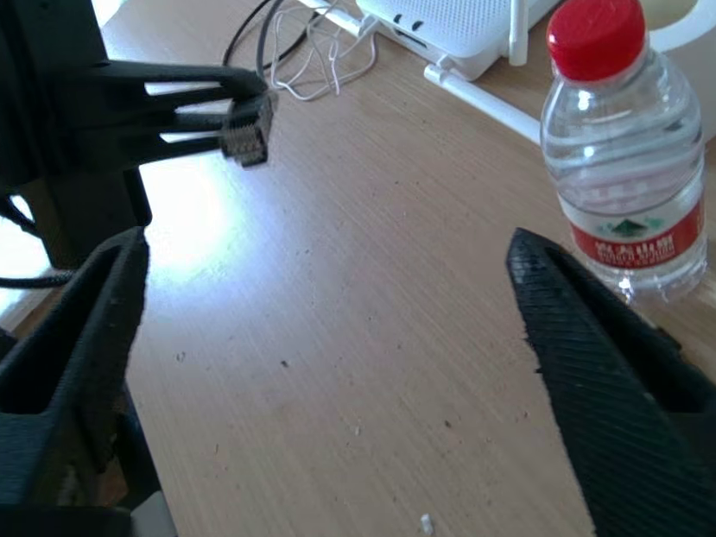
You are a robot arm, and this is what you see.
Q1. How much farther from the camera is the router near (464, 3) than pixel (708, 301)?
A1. 158 mm

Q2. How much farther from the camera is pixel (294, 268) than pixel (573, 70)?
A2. 275 mm

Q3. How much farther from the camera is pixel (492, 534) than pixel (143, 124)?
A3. 145 mm

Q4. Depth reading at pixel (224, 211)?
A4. 591 mm

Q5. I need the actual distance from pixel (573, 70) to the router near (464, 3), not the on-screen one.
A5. 312 mm

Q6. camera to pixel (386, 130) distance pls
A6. 521 mm

